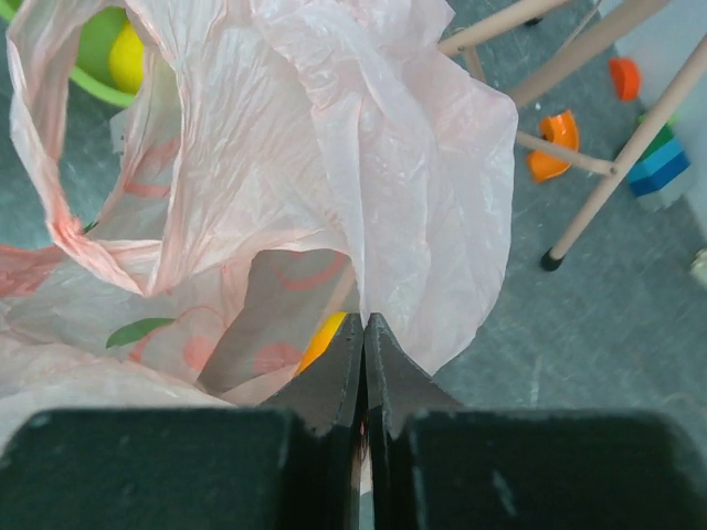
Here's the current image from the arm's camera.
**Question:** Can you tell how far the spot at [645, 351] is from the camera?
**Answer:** About 52.3 centimeters

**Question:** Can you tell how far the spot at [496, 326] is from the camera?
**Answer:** About 47.5 centimeters

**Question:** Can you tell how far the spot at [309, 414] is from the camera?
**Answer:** About 7.3 centimeters

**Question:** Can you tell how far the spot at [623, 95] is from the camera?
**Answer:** About 55.7 centimeters

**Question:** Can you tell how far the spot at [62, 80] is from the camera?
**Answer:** About 20.7 centimeters

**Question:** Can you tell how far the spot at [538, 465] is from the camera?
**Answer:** About 3.0 centimeters

